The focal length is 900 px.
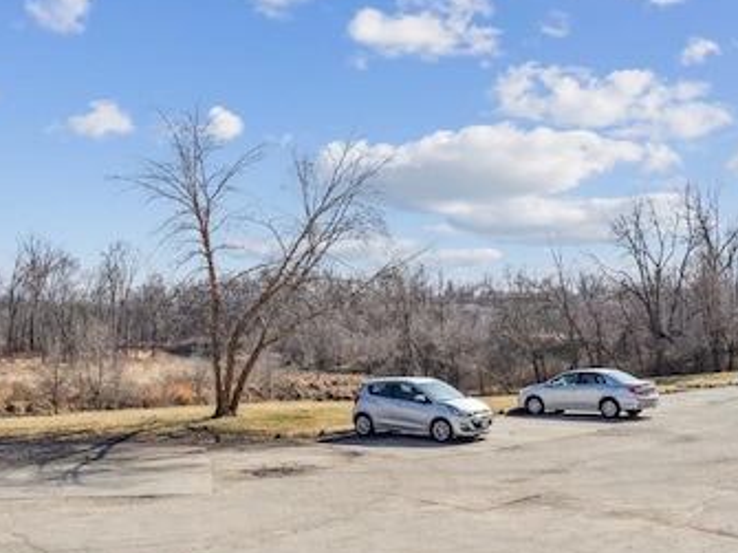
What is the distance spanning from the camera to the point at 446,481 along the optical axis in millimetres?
16186

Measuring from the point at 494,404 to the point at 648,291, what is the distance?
34904mm

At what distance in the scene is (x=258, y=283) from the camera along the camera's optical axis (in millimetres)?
26724

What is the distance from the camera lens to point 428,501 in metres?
14.1

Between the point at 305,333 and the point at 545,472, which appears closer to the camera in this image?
the point at 545,472

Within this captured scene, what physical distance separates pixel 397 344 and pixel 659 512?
154 ft

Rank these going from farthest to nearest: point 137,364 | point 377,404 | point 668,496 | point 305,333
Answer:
point 137,364
point 305,333
point 377,404
point 668,496

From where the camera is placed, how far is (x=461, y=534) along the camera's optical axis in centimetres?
1151

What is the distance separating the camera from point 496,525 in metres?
12.1

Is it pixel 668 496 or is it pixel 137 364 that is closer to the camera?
pixel 668 496

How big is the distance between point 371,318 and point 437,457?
38.4 feet

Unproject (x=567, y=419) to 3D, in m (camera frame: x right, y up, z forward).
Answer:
(6.10, -4.42, 27.33)

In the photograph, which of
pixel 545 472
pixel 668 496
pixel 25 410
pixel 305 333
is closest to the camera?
pixel 668 496

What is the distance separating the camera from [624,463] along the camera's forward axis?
18.0m

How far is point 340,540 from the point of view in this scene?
37.0 ft

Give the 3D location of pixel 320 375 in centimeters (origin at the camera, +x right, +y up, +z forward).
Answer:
(-295, -608, 5434)

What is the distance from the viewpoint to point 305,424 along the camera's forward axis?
2547cm

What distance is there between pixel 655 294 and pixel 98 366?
38855mm

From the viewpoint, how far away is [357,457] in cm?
1991

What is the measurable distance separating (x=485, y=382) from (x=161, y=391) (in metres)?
23.4

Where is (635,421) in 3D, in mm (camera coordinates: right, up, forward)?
(7843, -4291, 26120)

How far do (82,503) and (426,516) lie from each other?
5875 millimetres

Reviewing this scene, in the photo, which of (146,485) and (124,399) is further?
(124,399)
